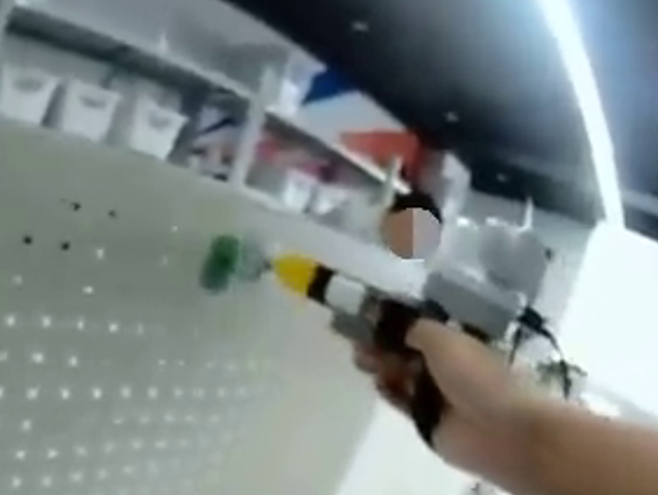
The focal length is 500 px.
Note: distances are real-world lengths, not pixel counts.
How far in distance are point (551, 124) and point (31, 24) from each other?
3.855m

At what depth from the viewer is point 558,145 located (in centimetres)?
422.6

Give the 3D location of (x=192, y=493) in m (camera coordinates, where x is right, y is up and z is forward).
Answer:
(-0.126, -0.239, 0.427)

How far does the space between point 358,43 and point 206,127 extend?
1353 mm

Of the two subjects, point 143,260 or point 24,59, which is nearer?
point 143,260

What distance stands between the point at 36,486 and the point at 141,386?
0.115 m

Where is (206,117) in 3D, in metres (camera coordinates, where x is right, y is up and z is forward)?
(-0.777, 0.893, 3.222)

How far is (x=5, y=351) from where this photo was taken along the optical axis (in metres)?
0.254

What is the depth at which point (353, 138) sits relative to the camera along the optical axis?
4.387m

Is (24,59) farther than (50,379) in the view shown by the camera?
Yes

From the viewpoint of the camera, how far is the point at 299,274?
1.185 ft

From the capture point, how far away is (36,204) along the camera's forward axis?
0.830ft

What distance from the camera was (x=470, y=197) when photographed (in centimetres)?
562.2

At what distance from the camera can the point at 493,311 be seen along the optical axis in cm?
29.7

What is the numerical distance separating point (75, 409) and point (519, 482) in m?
0.301

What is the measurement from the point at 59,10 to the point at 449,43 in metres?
2.541

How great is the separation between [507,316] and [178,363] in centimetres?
24.9

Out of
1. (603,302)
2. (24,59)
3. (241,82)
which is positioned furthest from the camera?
(603,302)

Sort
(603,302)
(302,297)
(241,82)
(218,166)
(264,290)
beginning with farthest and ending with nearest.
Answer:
(603,302) > (241,82) > (218,166) > (302,297) > (264,290)

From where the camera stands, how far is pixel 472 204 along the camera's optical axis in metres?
5.589

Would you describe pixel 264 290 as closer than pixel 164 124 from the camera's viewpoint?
Yes

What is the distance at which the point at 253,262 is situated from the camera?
1.335 ft

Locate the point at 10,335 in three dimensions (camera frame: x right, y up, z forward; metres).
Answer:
(-0.193, -0.049, 0.255)
